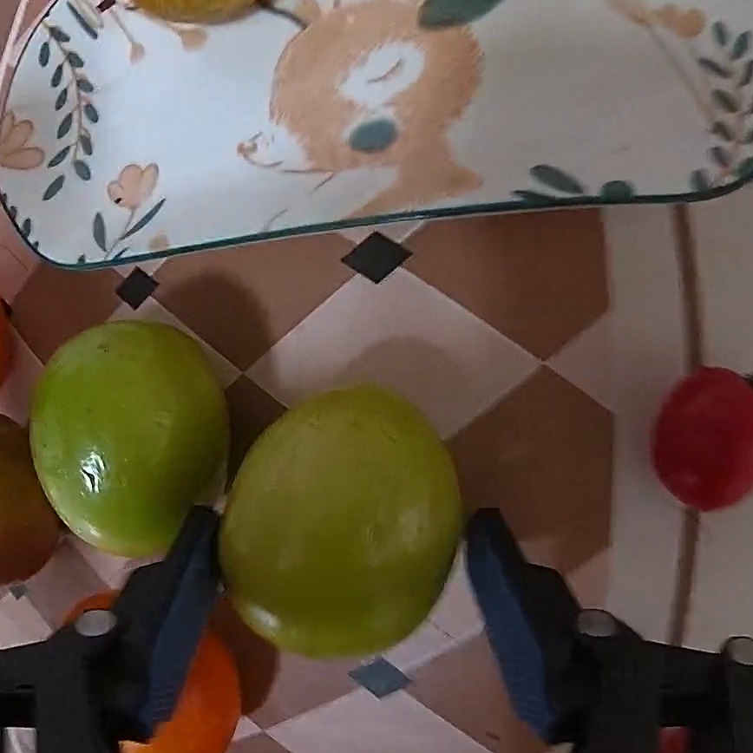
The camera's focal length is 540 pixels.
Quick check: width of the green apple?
0.047 m

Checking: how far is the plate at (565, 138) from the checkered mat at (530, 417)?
0.071 m

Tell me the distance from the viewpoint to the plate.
0.115 m

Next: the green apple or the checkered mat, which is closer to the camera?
The green apple

